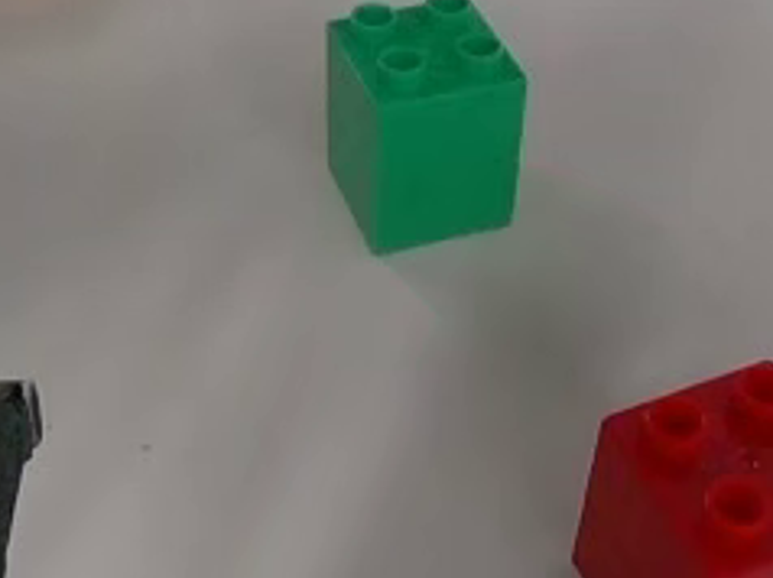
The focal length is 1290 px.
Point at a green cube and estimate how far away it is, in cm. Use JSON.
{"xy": [423, 89], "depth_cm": 24.5}
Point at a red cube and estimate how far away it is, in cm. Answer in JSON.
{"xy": [735, 521], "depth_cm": 17.7}
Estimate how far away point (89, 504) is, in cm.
22.0
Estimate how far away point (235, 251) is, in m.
0.27
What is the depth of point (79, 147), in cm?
28.6
